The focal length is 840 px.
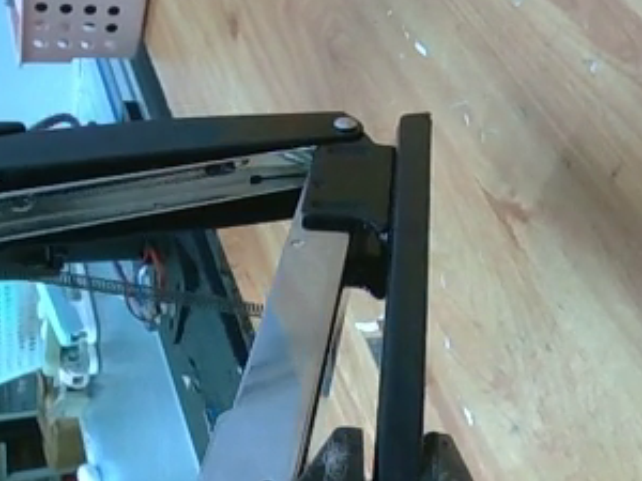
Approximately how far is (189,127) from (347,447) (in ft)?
0.391

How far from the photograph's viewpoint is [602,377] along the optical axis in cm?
21.2

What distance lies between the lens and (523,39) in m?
0.239

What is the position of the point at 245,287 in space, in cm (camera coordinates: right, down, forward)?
(-4.1, 2.7, 47.7)

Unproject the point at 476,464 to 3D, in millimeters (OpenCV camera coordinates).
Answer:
(52, 75, 268)

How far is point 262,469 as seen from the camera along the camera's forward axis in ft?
0.443

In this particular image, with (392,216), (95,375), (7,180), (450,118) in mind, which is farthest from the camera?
(95,375)

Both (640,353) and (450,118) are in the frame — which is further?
(450,118)

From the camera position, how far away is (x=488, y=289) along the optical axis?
0.848 feet

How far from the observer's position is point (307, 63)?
38.1 centimetres

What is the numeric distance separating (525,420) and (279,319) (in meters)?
0.109

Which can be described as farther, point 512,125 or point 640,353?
point 512,125

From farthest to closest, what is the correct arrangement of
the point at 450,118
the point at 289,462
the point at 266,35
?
1. the point at 266,35
2. the point at 450,118
3. the point at 289,462

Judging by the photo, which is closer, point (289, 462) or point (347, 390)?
point (289, 462)

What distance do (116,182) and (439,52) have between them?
0.117 meters

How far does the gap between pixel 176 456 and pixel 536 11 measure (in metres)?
0.494

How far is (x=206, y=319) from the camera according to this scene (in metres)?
0.534

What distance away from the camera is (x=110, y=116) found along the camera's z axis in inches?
29.70

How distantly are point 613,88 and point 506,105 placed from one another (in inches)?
1.78

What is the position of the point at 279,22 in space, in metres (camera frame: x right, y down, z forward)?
(-0.018, -0.100, 0.408)

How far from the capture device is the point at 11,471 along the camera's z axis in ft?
15.974

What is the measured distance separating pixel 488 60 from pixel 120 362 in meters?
0.630

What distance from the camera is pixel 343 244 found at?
0.613 feet
